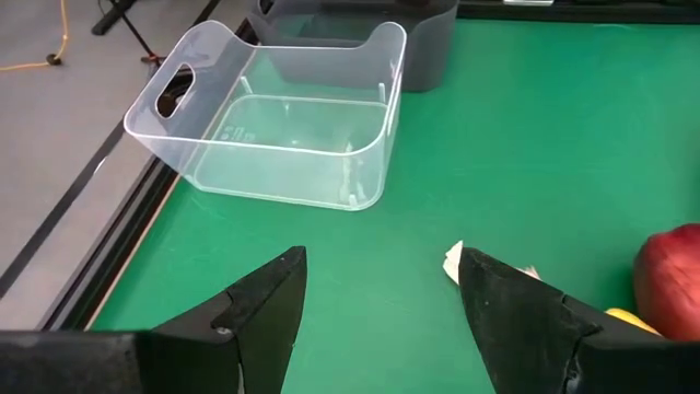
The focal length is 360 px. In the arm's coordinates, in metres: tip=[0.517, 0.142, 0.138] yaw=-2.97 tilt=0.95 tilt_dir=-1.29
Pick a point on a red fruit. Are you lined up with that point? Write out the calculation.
Red fruit: pixel (667, 264)
Where the gripper would land, going straight down: (404, 354)
Gap right in the picture ≈ 0.148 m
Gap up in the picture ≈ 0.033 m
Picture right, in the arm's axes = (cos(yaw), sin(yaw)) = (cos(-2.97), sin(-2.97)) = (-0.985, -0.171)
Picture up, in the arm's axes = (-sin(yaw), cos(yaw)) = (0.171, -0.985)
Move = gap right × picture right + gap up × picture up = 0.148 × (-0.985, -0.171) + 0.033 × (0.171, -0.985) = (-0.140, -0.058) m
Target = tip + move = (0.517, 0.142) + (-0.140, -0.058) = (0.377, 0.084) m
Length of the move = √((-0.140)² + (-0.058)²) = 0.152 m
Lined up (within 0.02 m)? 0.152 ≥ 0.02, so no
